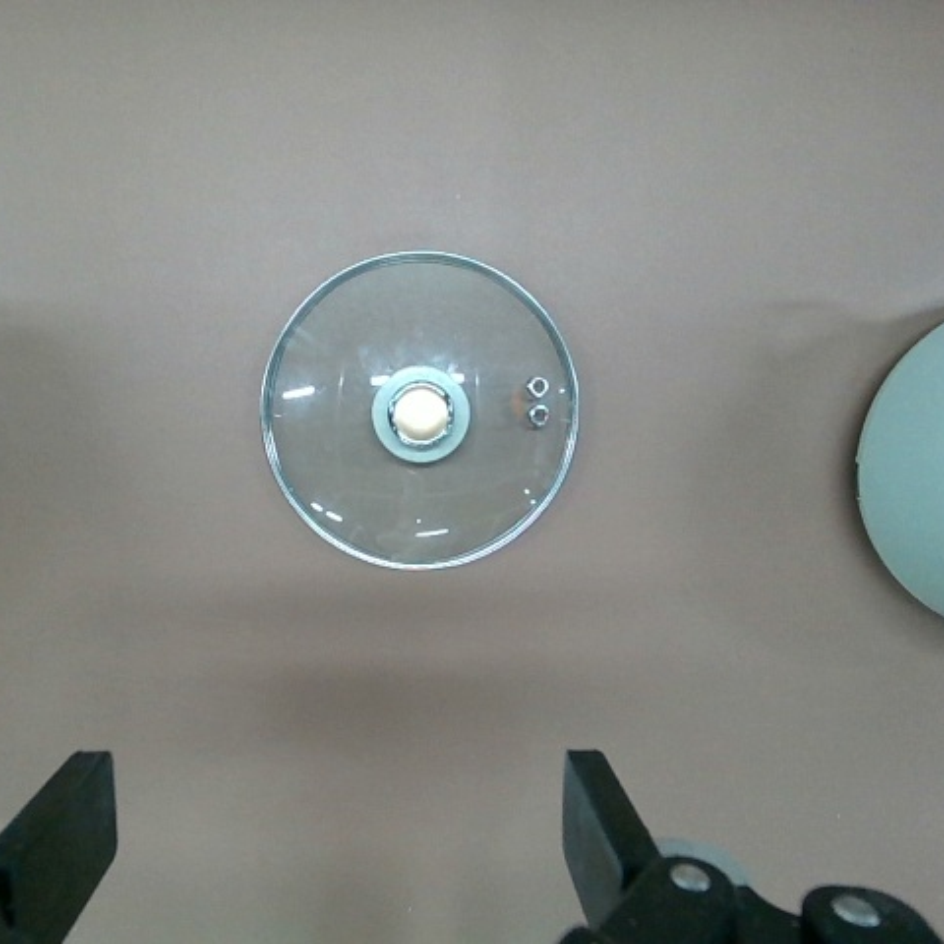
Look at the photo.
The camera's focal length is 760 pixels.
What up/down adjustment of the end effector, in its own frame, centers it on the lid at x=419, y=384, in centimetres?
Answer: 10 up
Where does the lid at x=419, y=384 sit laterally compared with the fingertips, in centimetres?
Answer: 3 right
